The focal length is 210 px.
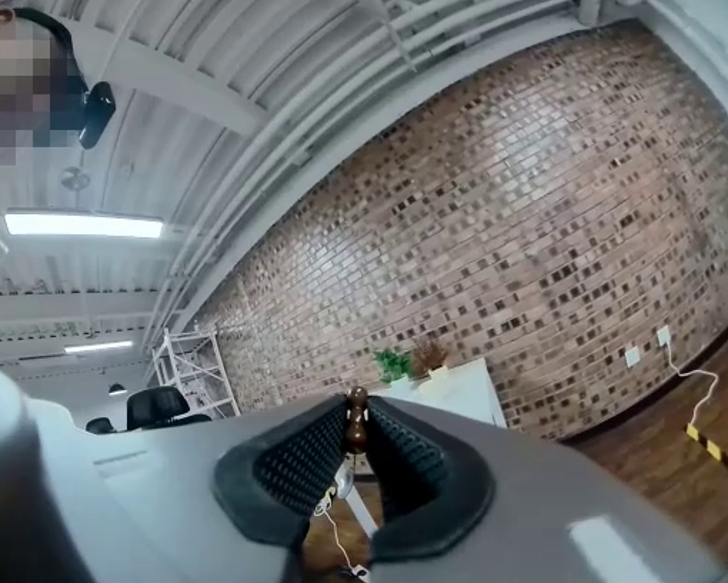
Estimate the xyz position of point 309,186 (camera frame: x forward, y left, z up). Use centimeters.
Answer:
(165.2, 45.0, 86.8)

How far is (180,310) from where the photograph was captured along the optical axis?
3.019 m

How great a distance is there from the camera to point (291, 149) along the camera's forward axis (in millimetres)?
1426

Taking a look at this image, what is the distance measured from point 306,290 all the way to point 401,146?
1.260 metres

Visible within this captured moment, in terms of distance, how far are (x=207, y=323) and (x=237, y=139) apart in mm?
2313

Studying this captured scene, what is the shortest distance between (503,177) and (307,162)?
149.8 centimetres

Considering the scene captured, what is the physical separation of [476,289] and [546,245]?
447 mm

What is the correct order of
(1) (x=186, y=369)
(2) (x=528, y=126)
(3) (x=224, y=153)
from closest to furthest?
(2) (x=528, y=126) → (3) (x=224, y=153) → (1) (x=186, y=369)

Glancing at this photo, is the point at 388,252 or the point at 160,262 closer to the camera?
the point at 388,252

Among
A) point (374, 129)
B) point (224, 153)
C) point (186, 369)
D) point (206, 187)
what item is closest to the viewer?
point (374, 129)

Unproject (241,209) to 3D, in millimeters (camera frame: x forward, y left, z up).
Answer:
(1704, 1084, 736)

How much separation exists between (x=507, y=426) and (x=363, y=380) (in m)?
0.958

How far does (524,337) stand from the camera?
982mm

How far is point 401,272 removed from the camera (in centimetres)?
130.6

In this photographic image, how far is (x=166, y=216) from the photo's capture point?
1757mm

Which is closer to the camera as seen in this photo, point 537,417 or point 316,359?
point 537,417

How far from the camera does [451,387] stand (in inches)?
35.74

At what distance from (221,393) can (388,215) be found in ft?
9.611

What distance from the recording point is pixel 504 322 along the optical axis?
103.5 centimetres

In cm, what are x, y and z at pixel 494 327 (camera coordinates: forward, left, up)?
(105.9, -70.5, -19.5)

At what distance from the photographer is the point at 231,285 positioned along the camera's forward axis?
2205 millimetres

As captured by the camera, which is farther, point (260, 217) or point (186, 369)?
point (186, 369)

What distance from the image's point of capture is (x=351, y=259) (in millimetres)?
1470
